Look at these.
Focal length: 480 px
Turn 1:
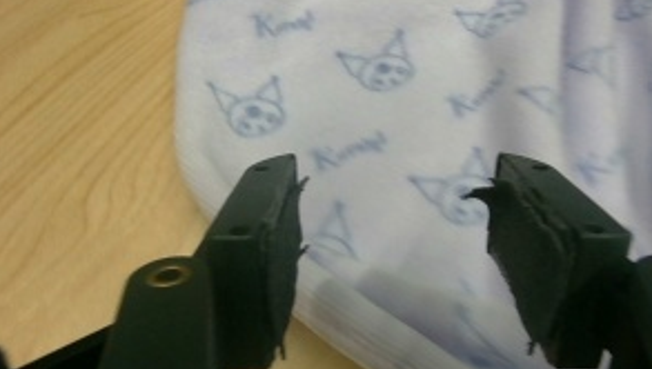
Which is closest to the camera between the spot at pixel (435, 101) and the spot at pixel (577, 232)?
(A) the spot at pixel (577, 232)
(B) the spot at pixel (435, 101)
(A)
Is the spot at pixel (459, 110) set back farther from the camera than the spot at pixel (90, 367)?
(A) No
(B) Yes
(B)
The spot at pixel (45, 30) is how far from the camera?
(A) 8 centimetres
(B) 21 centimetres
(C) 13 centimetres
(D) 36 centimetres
(B)
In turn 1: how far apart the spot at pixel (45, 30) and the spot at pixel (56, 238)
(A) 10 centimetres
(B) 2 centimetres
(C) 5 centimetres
(A)
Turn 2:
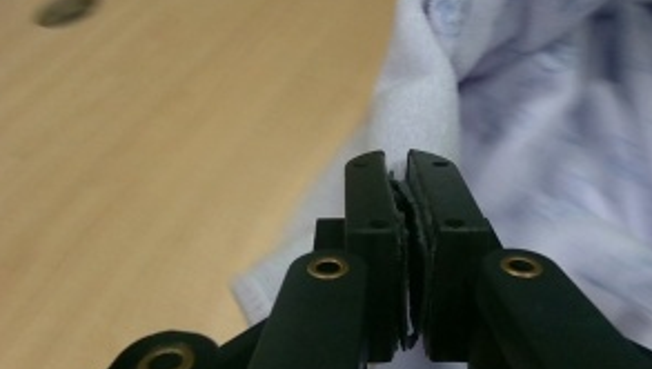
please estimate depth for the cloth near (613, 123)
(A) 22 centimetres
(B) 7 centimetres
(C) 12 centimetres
(A)
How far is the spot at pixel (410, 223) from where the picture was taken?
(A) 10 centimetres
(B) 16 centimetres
(A)
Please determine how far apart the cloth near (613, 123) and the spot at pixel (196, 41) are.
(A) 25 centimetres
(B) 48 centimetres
(A)
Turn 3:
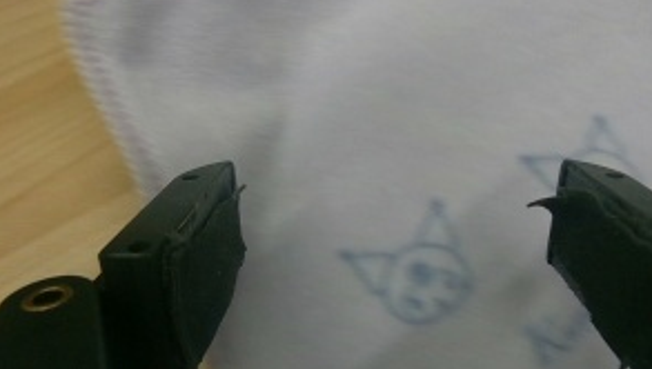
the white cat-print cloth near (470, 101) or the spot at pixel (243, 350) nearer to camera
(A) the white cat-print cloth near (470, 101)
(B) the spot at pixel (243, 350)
(B)
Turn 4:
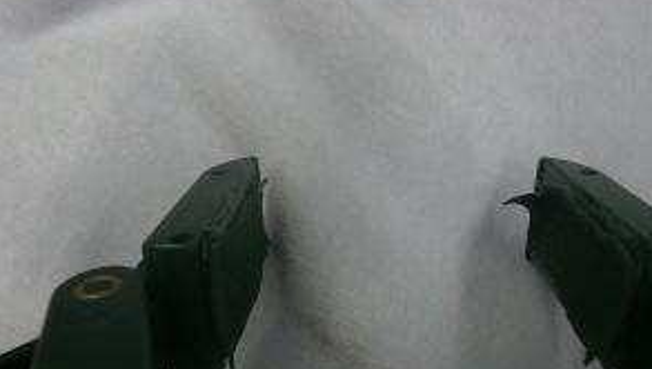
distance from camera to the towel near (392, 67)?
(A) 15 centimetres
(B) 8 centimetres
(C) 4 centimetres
(A)
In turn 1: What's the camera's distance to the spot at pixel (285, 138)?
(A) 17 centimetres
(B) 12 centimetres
(A)
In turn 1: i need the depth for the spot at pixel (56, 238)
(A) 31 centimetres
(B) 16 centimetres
(B)
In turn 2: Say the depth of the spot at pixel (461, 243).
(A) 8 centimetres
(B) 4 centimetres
(A)
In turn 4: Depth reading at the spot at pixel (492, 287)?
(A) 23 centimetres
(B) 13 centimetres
(B)
